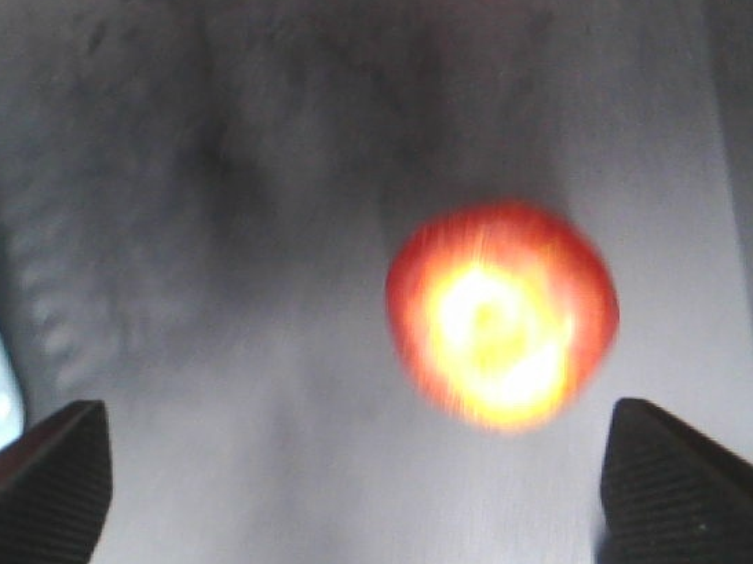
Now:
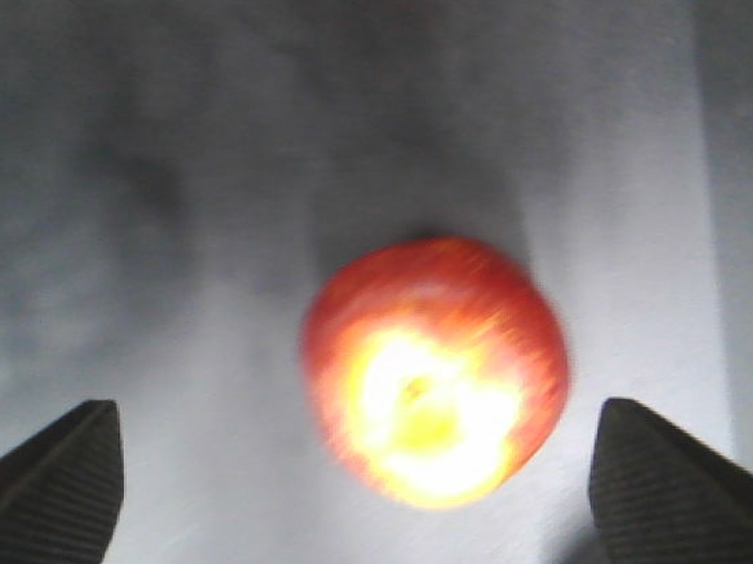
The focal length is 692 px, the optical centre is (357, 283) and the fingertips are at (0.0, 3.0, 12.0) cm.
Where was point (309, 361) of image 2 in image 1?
[395, 296]
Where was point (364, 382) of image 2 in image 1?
[443, 306]
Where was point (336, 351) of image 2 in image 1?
[419, 282]
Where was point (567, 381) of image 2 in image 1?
[615, 319]
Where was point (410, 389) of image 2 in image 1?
[483, 315]
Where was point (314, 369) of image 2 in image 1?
[398, 301]
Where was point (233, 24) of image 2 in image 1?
[320, 48]
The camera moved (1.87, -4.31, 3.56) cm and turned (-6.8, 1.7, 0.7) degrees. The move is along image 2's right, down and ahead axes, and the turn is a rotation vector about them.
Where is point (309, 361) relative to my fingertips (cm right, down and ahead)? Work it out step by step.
Match in image 1: (395, 296)
Lens distortion: small
Corrected for the turn = (395, 296) rotated by (6.8, -1.7, -0.7) degrees = (374, 213)
Disparity in y = 213 − 361 = -148 px
Pixels from centre = 213 − 283 = -70 px
Depth = (focal length × move down − pixels from centre × move ahead) / disparity = (692 × (-4.31) − (-70) × 3.56) / (-148) = (-2982.52 − (-249.2)) / (-148) = -2733.32 / (-148) = 18.5 cm
Right of the camera = (x − centre x) × depth / focal length = (309 − 357) × 18.5 / 692 = -1.3 cm
Down from the camera = (y − centre y) × depth / focal length = (361 − 283) × 18.5 / 692 = 2.1 cm
Offset = (right, down, depth) − fingertips = (-1.3, 2.1, 18.5) − (0.0, 3.0, 12.0) = (-1.3, -0.9, 6.5) cm
Between the fingers? no
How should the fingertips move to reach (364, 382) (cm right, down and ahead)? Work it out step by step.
Match in image 1: (443, 306)
Lens distortion: small
Corrected for the turn = (443, 306) rotated by (6.8, -1.7, -0.7) degrees = (422, 223)
Disparity in y = 223 − 382 = -159 px
Pixels from centre = 223 − 283 = -60 px
Depth = (focal length × move down − pixels from centre × move ahead) / disparity = (692 × (-4.31) − (-60) × 3.56) / (-159) = (-2982.52 − (-213.6)) / (-159) = -2768.92 / (-159) = 17.4 cm
Right of the camera = (x − centre x) × depth / focal length = (364 − 357) × 17.4 / 692 = 0.2 cm
Down from the camera = (y − centre y) × depth / focal length = (382 − 283) × 17.4 / 692 = 2.5 cm
Offset = (right, down, depth) − fingertips = (0.2, 2.5, 17.4) − (0.0, 3.0, 12.0) = (0.2, -0.5, 5.4) cm
Between the fingers? no
